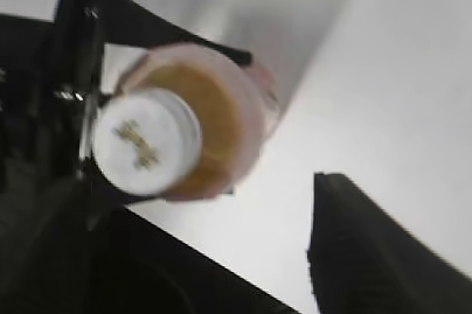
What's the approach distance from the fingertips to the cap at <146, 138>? 4 cm
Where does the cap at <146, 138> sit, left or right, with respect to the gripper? left
